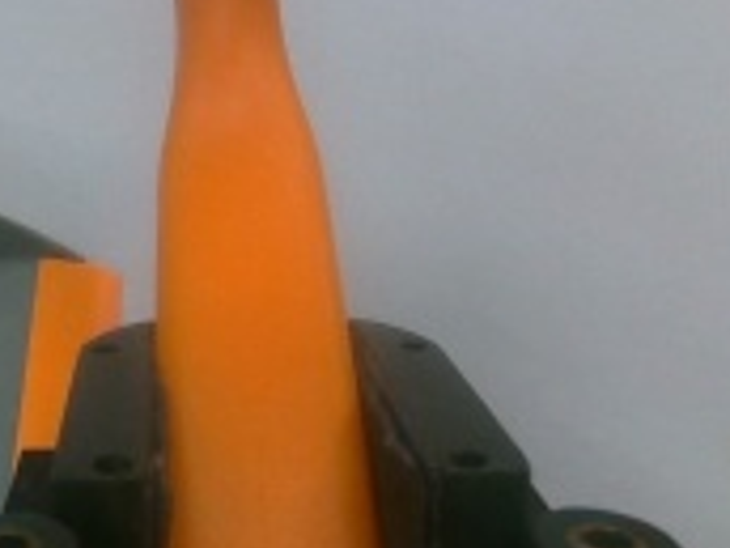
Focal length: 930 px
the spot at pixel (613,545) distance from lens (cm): 7
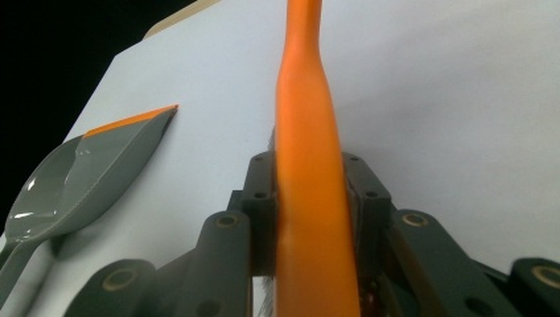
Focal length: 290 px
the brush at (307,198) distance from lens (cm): 8
